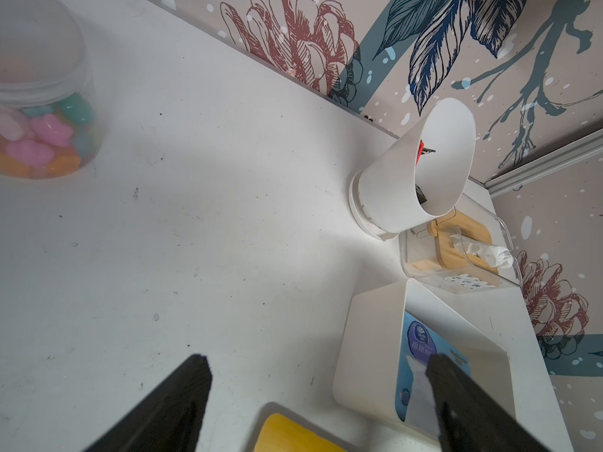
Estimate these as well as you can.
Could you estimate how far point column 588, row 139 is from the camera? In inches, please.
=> 23.7
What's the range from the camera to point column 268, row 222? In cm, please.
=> 31.8
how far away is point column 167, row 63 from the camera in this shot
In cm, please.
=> 31.9
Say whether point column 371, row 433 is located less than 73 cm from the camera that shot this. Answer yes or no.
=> yes
